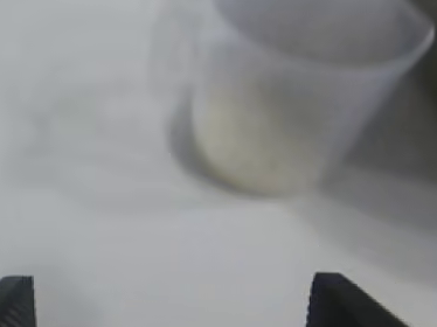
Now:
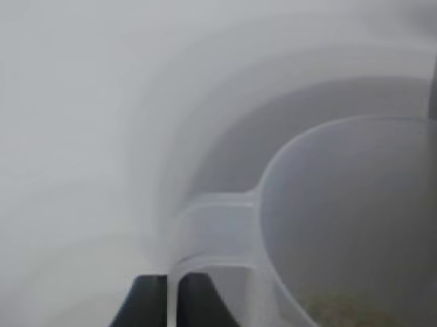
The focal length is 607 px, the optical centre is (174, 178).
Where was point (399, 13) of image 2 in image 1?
out of view
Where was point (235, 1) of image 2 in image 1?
out of view
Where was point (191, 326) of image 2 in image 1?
on the gripper
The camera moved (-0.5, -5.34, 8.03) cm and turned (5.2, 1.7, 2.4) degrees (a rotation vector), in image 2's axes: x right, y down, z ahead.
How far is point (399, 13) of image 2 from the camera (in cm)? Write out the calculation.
Same point in image 1: out of view, so can't triangulate
Depth ≈ 32.8 cm
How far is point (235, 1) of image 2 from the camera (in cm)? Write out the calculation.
Same point in image 1: out of view, so can't triangulate
Depth ≈ 32.3 cm
